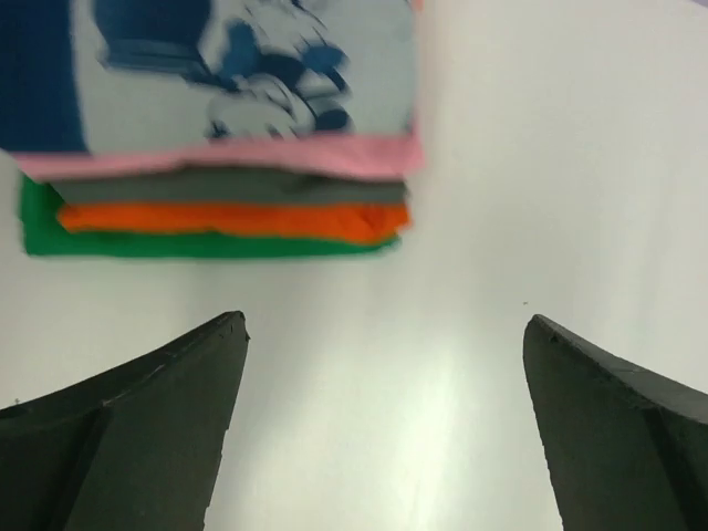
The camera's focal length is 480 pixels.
The camera sees the stacked t-shirts at <224, 183> at a depth of 280 mm.
The distance from the camera to the spot at pixel <355, 280> is 362 mm.
The spot at pixel <593, 378> sits 96 mm from the camera.
The camera is separated from the spot at pixel <216, 274> by 348 mm.
The spot at pixel <436, 81> has a depth from the camera of 374 mm.
